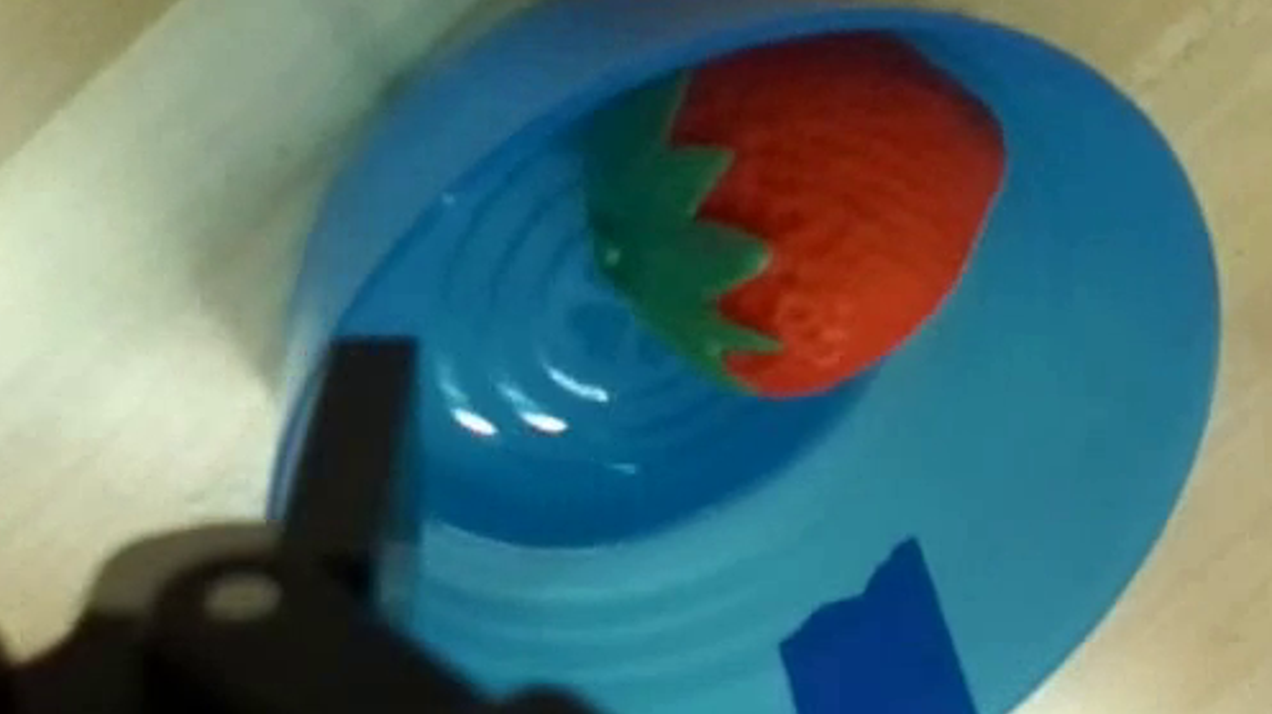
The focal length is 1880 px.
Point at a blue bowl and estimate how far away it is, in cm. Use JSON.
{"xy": [804, 574], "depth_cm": 27.5}
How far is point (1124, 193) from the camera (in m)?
0.232
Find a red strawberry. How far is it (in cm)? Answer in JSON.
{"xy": [792, 177], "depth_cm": 21.1}
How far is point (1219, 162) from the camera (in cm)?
28.9
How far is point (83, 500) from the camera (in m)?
0.247
